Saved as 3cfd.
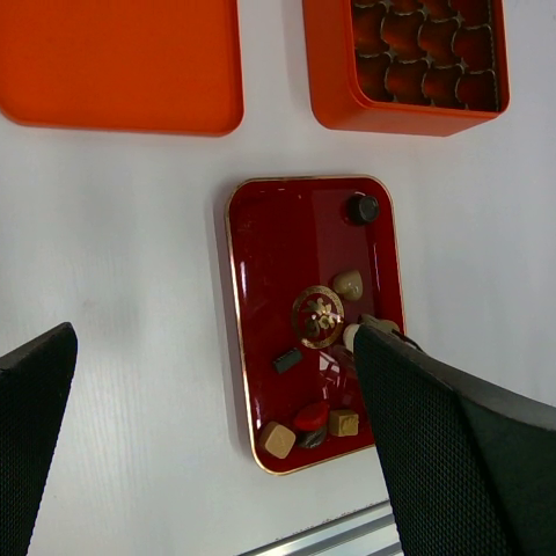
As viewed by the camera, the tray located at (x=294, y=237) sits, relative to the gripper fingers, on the right.
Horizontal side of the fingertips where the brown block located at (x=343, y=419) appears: right
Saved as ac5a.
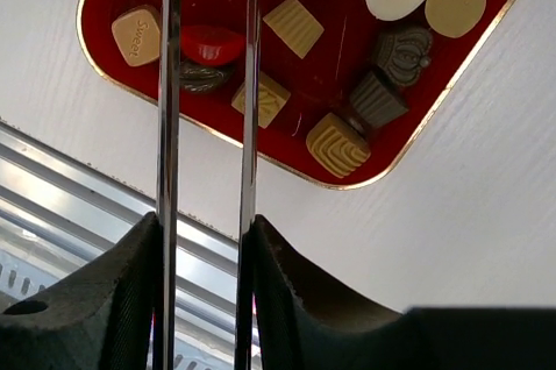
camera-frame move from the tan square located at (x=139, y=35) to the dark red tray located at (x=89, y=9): 0.022 metres to the left, 0.011 metres up and 0.005 metres back
